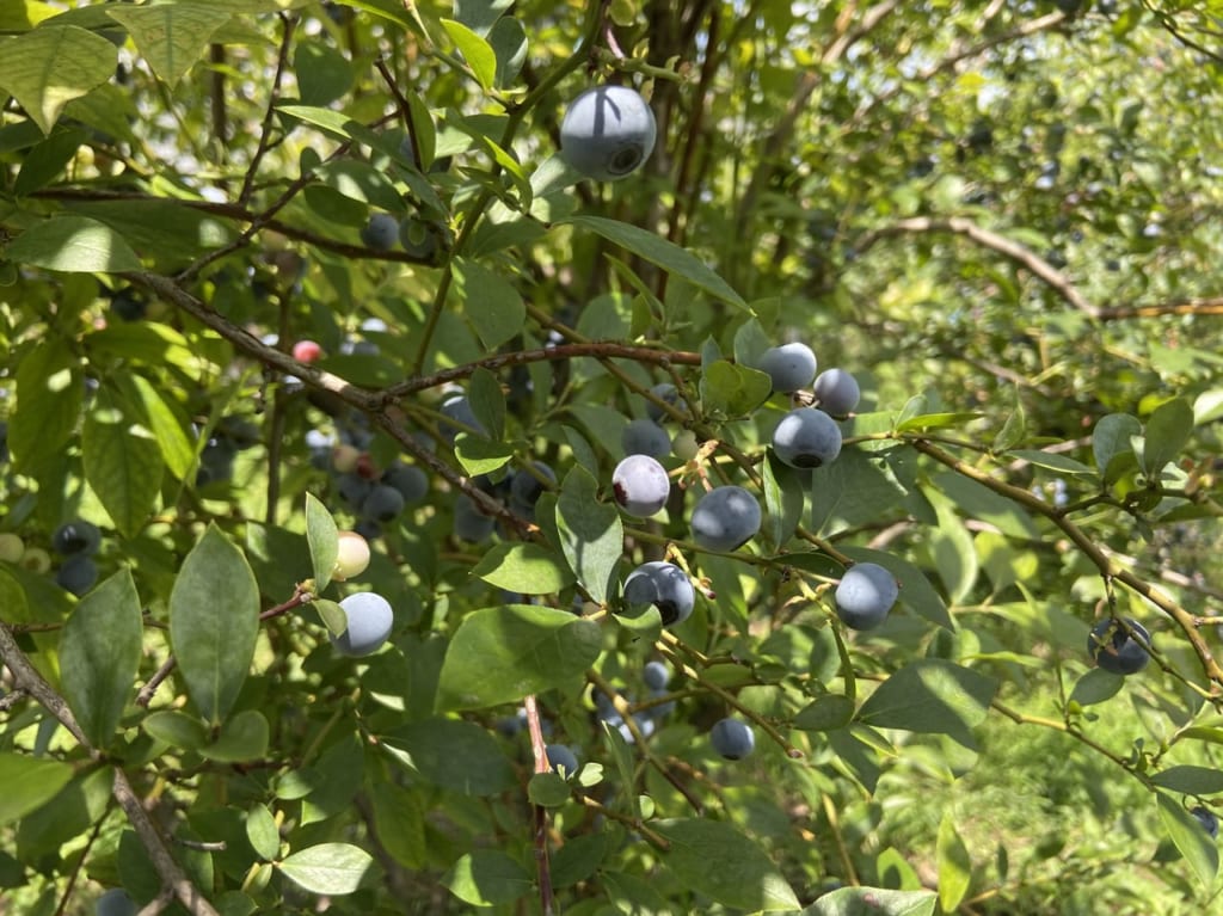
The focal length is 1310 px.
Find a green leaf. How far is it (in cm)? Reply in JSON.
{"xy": [214, 624], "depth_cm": 28.8}
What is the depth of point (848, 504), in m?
0.39
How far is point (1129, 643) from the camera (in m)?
0.41
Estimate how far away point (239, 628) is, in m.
0.29
